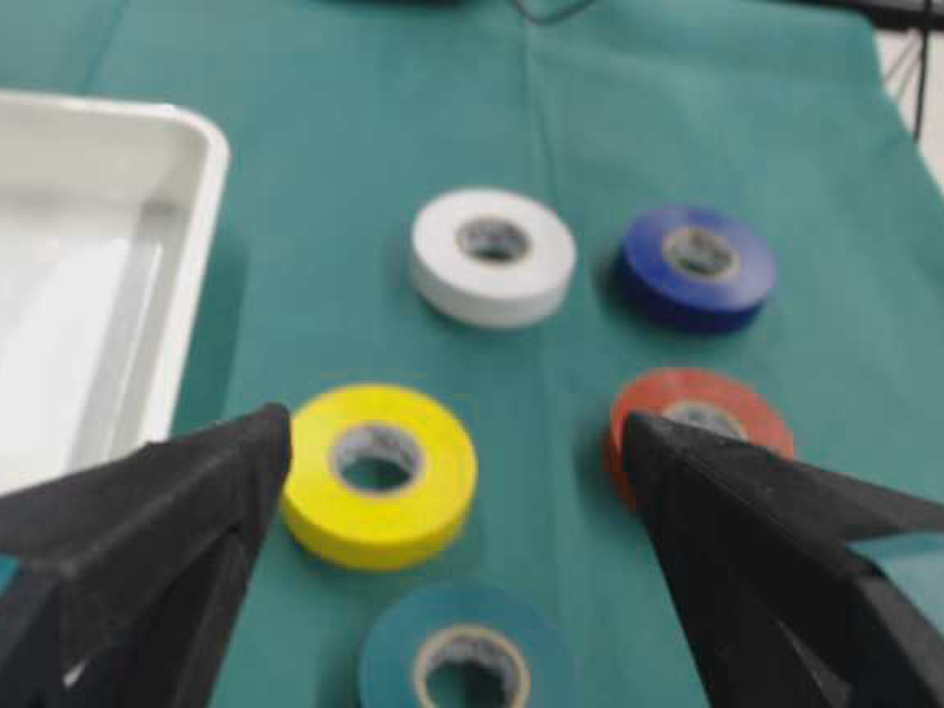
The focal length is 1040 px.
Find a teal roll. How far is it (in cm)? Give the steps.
Position in the image: (395, 672)
Edges: (360, 660), (570, 658)
Size in the image = √((570 - 360)² + (660 - 658)²) = 210 px
True size ≈ 6.8 cm
Depth = focal length × true size / size in the image = 1040 × 6.8 / 210 = 33.7 cm
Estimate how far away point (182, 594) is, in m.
0.138
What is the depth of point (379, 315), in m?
0.466
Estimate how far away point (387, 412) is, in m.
0.403
